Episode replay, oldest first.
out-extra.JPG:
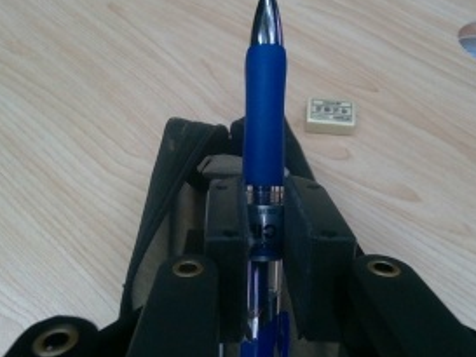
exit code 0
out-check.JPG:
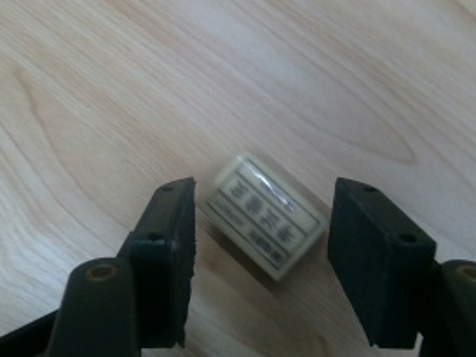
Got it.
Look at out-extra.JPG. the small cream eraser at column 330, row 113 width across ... 2.3 cm
